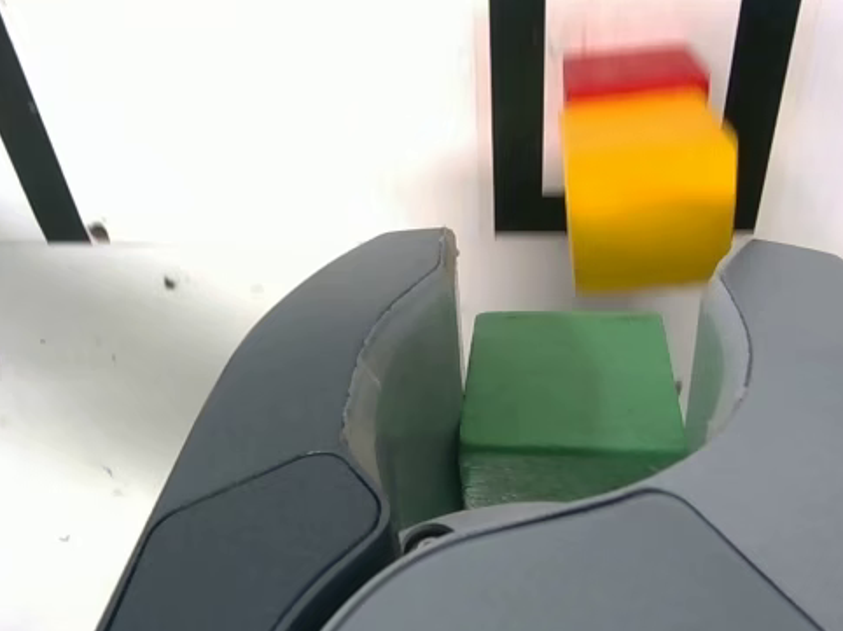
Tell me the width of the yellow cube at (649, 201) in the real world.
Roughly 3.9 centimeters.
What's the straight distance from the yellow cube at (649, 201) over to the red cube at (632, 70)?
They're about 5.9 centimeters apart.
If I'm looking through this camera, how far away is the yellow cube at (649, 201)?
Somewhere near 16.3 centimeters.
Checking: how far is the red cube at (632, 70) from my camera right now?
20.1 centimeters or so.
